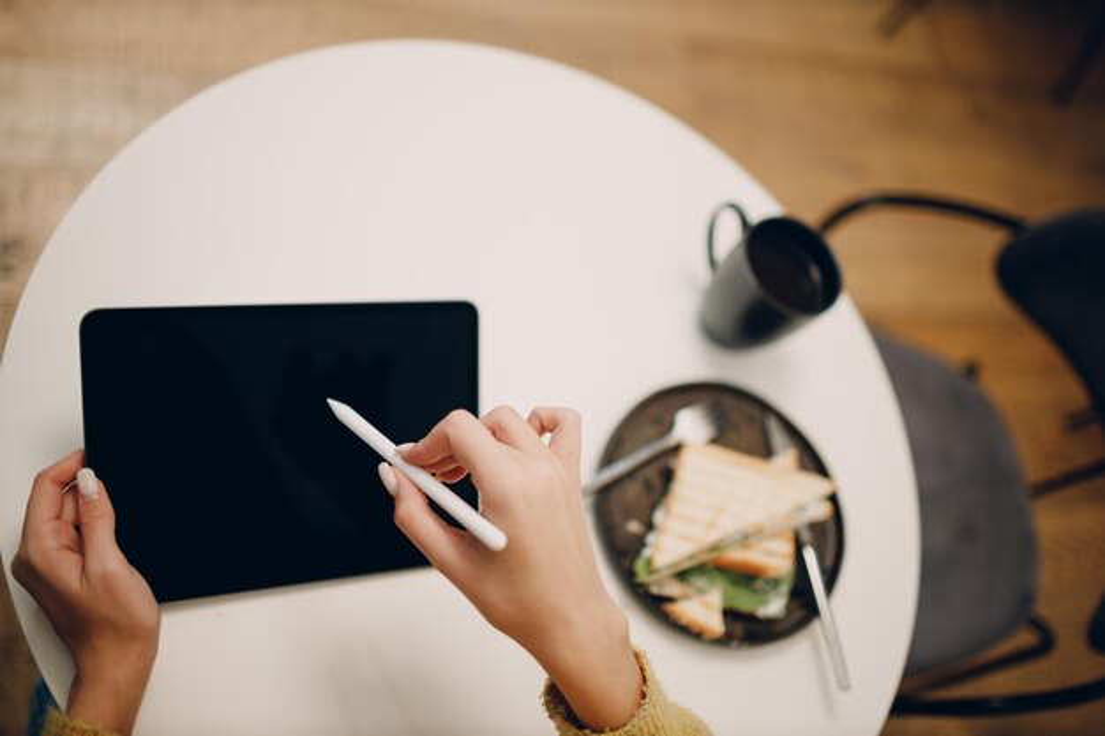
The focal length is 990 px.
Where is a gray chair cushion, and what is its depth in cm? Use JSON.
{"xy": [964, 512], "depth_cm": 93.1}
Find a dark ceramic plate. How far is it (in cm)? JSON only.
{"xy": [655, 479], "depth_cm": 69.2}
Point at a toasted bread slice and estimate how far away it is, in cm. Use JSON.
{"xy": [729, 502], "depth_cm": 69.0}
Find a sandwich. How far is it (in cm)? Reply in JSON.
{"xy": [722, 516], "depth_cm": 68.4}
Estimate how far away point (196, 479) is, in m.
0.590
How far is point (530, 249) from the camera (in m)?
0.716
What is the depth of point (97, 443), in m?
0.574
